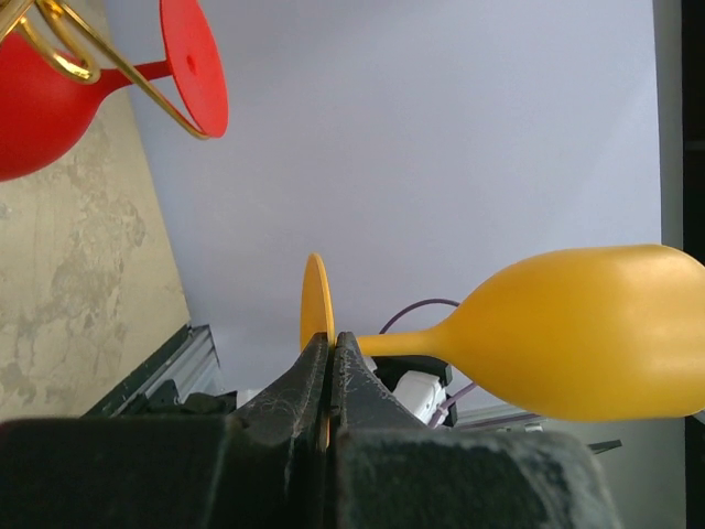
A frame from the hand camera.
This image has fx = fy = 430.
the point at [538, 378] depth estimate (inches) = 5.2
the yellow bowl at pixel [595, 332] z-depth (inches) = 4.9
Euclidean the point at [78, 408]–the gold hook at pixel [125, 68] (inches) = 18.4
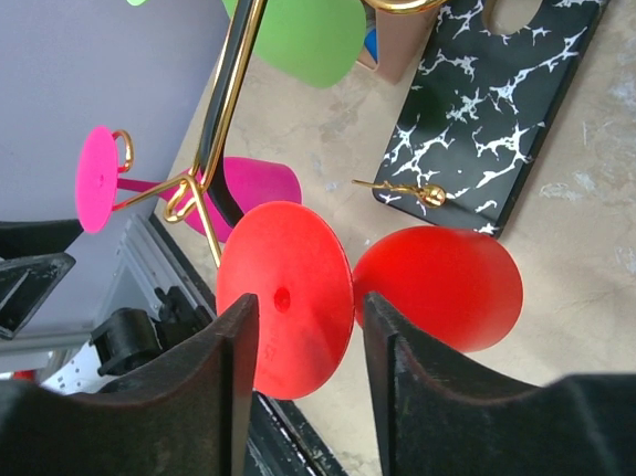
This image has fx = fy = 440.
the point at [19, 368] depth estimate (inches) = 33.0
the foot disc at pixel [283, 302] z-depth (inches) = 6.6
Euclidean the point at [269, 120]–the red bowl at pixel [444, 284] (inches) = 17.8
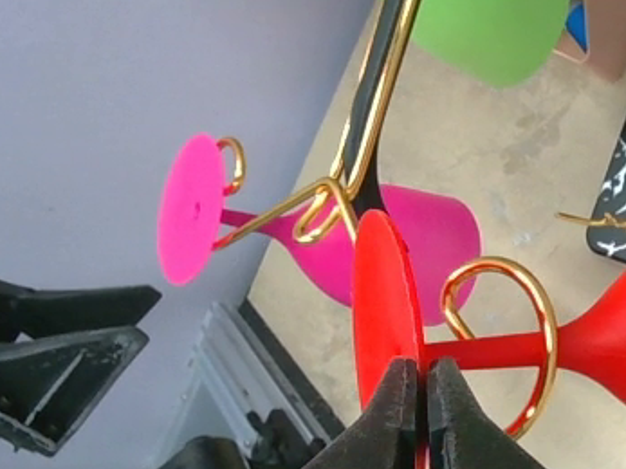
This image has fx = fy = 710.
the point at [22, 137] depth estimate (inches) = 28.6
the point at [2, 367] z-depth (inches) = 16.3
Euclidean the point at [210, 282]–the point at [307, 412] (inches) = 9.5
